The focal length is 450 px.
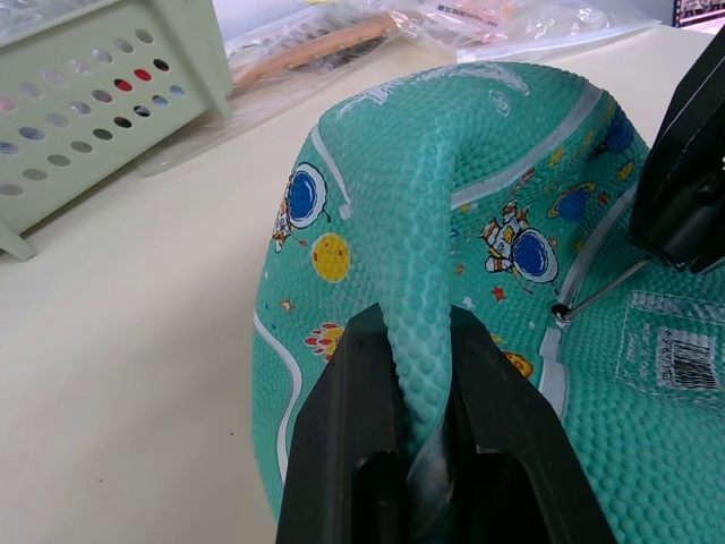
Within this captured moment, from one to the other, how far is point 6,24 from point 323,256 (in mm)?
289

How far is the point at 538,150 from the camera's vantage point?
0.388 feet

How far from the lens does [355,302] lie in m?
0.113

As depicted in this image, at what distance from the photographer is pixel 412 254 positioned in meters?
0.069

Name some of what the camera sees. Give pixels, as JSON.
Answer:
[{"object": "deflated teal rubber ball", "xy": [452, 227]}]

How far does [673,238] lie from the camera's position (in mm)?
121

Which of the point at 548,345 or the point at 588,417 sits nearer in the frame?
the point at 588,417

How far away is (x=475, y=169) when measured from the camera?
0.107m

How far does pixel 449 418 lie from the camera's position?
0.063 metres

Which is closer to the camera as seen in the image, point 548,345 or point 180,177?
point 548,345

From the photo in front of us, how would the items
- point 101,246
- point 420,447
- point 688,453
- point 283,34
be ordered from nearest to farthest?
1. point 420,447
2. point 688,453
3. point 101,246
4. point 283,34

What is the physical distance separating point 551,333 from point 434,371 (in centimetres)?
9.1

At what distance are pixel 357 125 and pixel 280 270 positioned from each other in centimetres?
5.2

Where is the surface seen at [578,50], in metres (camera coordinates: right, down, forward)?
(0.219, -0.227, 0.452)

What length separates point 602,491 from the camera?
0.077 meters

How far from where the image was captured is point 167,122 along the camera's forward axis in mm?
332

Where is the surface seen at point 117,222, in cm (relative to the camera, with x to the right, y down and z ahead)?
(-17.6, -3.6, 31.6)

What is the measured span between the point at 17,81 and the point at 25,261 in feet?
0.372
